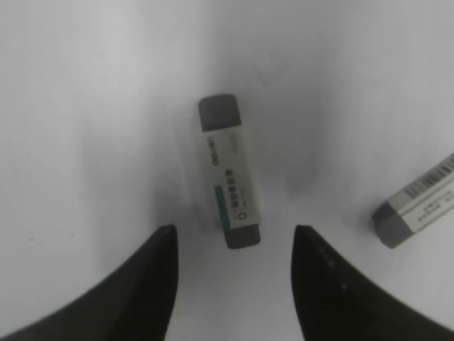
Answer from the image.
**Question:** Quick sanity check: is the grey-and-white eraser at column 228, row 171 closer than 70 mm to the end effector tips? Return JSON.
**Answer:** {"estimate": true}

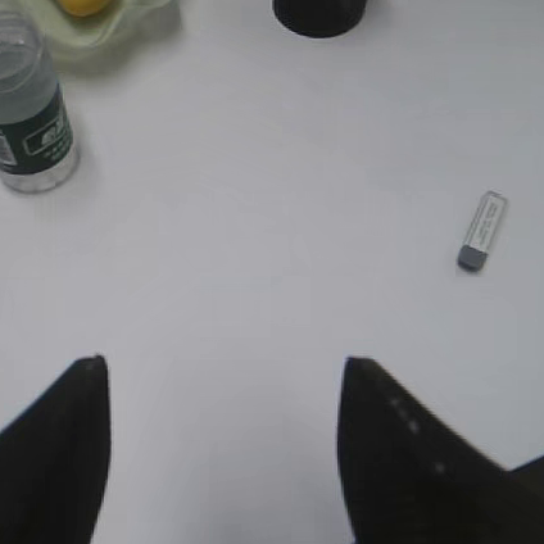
**Question:** Quick sanity check: is the plate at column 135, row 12 closer than 180 mm to the end effector tips? Return JSON.
**Answer:** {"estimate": false}

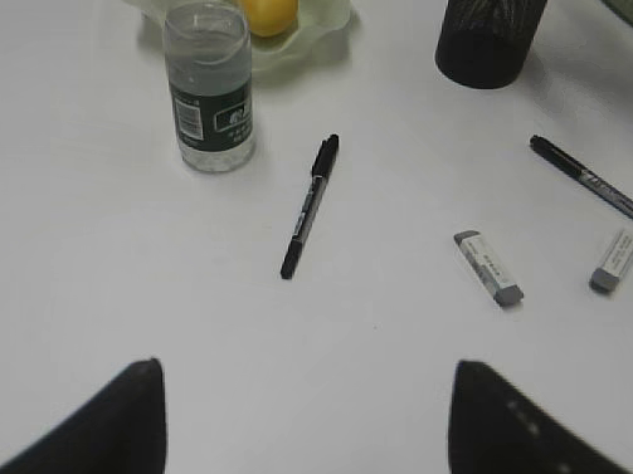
**Question:** Quick sanity check: is the bottle closer than 130 mm to the end effector tips? Return JSON.
**Answer:** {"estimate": false}

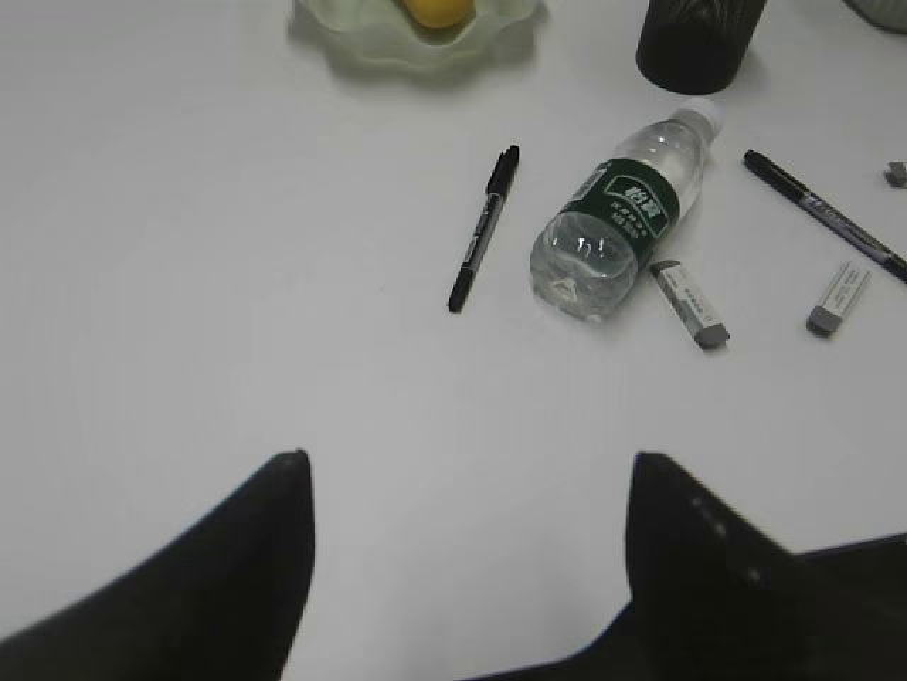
**Question:** Quick sanity check: is the bottle closer than 700 mm to the end effector tips? Return JSON.
**Answer:** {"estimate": true}

